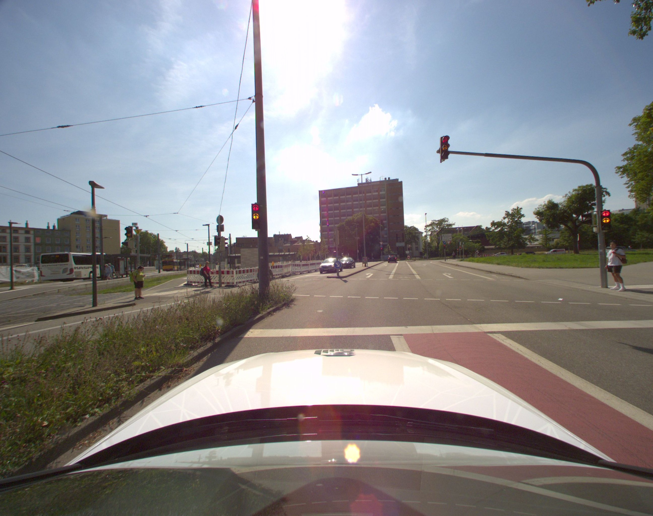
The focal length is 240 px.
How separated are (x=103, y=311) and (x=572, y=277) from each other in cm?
2190

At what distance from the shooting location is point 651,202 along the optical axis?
2331cm

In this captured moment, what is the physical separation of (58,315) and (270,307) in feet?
22.9

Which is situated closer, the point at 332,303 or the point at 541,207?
the point at 332,303

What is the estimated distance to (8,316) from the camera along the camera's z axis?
8.48 m

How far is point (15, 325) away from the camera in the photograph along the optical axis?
7024 mm

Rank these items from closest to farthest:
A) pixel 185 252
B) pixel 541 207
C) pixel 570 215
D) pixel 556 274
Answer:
pixel 556 274, pixel 570 215, pixel 541 207, pixel 185 252

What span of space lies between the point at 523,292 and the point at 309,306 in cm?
833

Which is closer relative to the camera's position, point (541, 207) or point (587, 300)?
point (587, 300)

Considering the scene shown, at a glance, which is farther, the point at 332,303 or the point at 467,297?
the point at 467,297

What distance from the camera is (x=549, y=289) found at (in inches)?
401

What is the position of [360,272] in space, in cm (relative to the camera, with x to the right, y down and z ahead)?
(270, 148, 2280)

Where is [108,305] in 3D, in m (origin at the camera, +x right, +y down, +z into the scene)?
(-8.51, 1.85, 9.33)

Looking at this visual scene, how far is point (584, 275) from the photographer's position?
13.6m

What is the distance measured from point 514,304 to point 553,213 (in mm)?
46016

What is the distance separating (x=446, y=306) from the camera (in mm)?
7279

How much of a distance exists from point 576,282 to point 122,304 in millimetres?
20044

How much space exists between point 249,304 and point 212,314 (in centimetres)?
106

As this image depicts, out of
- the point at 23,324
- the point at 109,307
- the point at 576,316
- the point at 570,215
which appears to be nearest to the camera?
the point at 576,316

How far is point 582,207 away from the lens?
123 feet

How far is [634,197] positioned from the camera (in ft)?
81.2

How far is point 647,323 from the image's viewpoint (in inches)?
203

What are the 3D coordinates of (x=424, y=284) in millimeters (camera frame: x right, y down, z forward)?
(4815, 1428, 12651)
